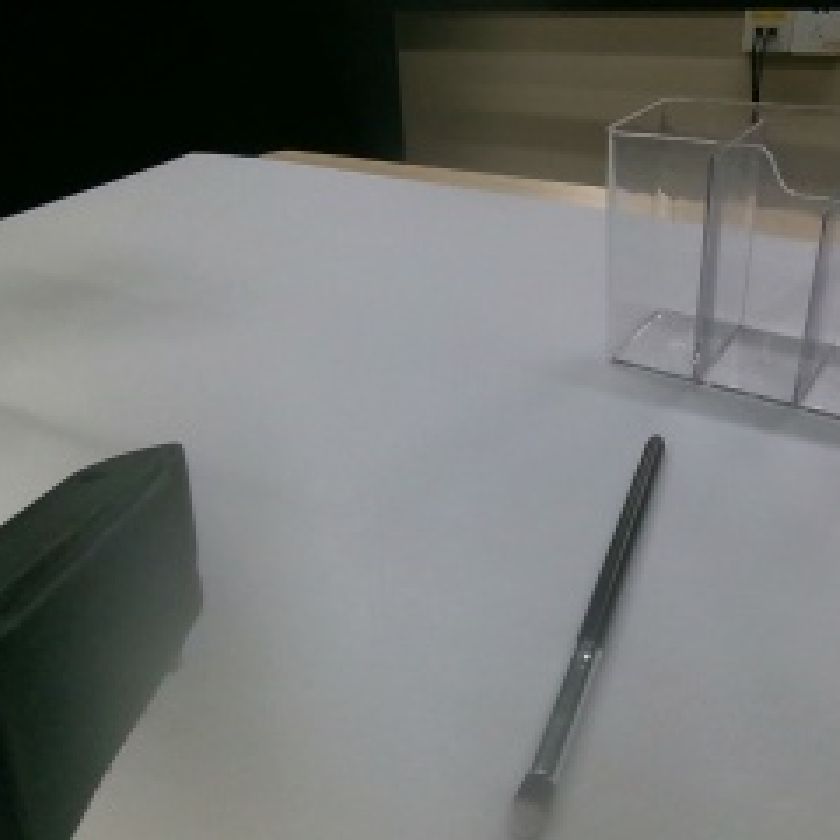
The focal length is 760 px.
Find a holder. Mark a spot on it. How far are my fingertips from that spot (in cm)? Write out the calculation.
Where the fingertips would meet: pixel (555, 462), depth: about 11.2 cm
Holder: pixel (792, 208), depth: about 26.2 cm
Forward = object depth - fingertip depth = 26.2 - 11.2 = 15.0 cm
Right of the fingertips: about 9.4 cm
Down from the fingertips: about -7.9 cm
Total distance = sqrt(forward^2 + right^2 + down^2) = sqrt(15.0^2 + 9.4^2 + (-7.9)^2) = 19.4 cm
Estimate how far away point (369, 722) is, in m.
0.199
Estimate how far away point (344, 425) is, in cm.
31.5
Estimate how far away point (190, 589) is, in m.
0.085
